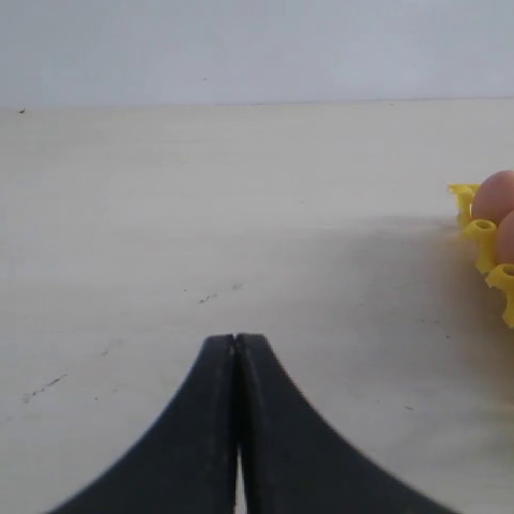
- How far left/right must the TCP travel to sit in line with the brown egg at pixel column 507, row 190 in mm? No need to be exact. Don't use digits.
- right by one hundred eighty-nine millimetres
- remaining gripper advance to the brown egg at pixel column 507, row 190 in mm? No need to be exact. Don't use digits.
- two hundred fifty millimetres
